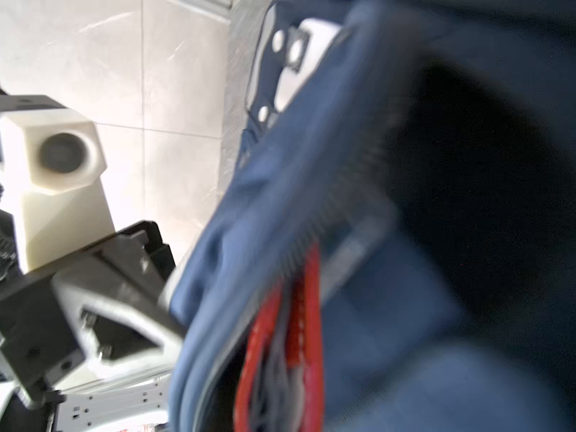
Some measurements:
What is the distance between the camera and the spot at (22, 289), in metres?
It's about 0.10 metres away.
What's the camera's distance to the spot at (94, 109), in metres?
Its depth is about 0.49 metres.
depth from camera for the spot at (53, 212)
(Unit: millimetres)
Roughly 106 millimetres.
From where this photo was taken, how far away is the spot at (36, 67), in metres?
It's roughly 0.42 metres from the lens.
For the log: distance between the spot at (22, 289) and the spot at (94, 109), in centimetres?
Close to 56 centimetres.
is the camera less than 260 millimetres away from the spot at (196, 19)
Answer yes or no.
no
